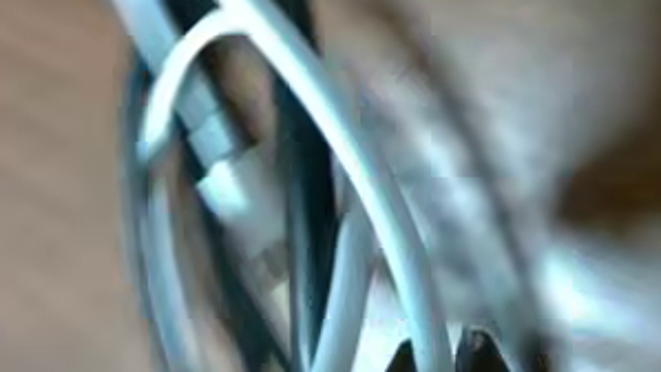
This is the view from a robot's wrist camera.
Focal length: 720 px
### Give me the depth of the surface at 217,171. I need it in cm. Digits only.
13

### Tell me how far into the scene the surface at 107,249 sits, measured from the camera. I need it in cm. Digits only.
17

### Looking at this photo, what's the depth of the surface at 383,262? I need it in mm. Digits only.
124

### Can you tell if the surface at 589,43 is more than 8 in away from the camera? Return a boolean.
False

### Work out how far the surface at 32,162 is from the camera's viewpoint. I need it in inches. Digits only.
7

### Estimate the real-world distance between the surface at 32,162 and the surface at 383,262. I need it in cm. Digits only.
9

